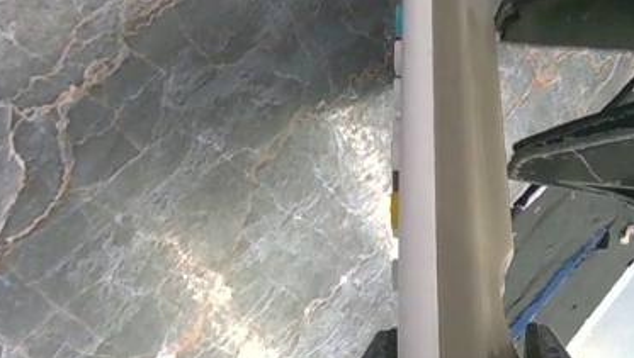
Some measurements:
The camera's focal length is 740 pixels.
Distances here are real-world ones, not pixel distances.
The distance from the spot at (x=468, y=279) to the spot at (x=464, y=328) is 0.9 cm.
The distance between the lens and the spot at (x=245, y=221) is 18.9 cm.
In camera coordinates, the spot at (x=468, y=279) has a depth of 11.7 cm.
